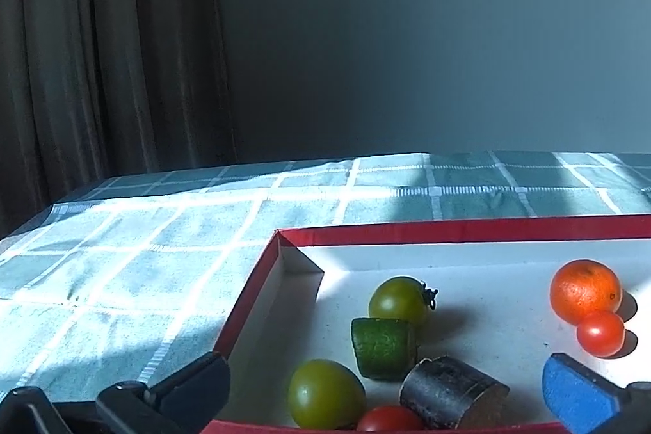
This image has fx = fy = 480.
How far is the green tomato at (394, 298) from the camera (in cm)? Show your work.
Physical size ≈ 3.0 cm
Edge pixels: (373, 294), (426, 304)
Size in the image = √((426 − 373)² + (304 − 294)²) = 54 px
Distance from the camera = focal length × physical size ÷ size in the image = 480 × 3.0 ÷ 54 = 26.7 cm
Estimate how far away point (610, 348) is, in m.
0.237
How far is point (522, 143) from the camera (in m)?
1.123
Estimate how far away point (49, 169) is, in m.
0.732
